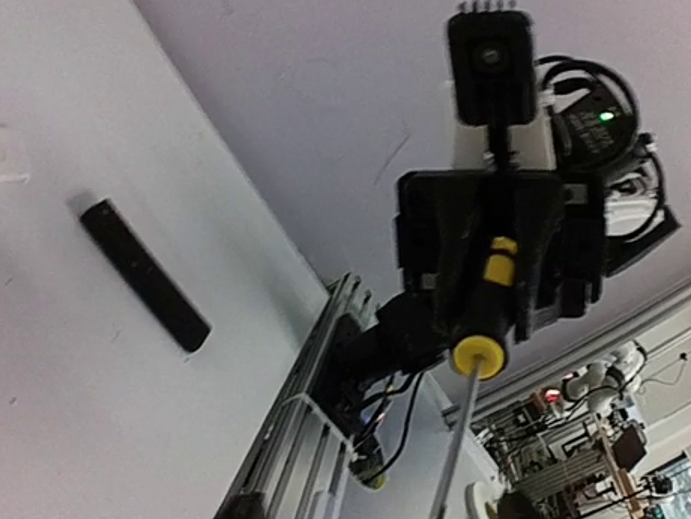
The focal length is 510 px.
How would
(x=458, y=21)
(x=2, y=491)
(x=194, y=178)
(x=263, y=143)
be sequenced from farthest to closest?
(x=263, y=143), (x=194, y=178), (x=2, y=491), (x=458, y=21)

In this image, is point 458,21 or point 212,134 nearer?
point 458,21

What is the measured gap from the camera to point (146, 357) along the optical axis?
381 mm

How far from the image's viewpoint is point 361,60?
673 millimetres

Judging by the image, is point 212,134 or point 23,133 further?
point 212,134

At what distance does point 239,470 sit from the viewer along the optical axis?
1.314 feet

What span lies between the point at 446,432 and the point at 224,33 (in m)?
0.72

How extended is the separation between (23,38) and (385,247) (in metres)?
0.56

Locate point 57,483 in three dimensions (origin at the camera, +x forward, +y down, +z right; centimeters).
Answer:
(25.6, 13.4, -17.5)

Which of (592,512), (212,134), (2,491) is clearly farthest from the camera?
(592,512)

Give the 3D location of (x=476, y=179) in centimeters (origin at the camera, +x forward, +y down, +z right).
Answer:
(21.3, -3.4, 5.6)

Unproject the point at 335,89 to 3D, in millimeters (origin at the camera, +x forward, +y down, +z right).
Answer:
(692, -237, -15)

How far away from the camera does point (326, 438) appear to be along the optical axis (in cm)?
51.3

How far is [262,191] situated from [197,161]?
0.16 metres

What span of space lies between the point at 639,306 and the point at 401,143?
0.45 meters

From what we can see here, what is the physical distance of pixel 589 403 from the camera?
206.1 centimetres

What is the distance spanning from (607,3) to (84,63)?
2.193 ft

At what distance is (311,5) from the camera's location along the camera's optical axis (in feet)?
2.15

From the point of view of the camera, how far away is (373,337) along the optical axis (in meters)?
0.59

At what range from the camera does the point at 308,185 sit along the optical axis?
74.4cm

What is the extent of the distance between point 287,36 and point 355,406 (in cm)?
50.2

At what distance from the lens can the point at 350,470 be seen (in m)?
0.52
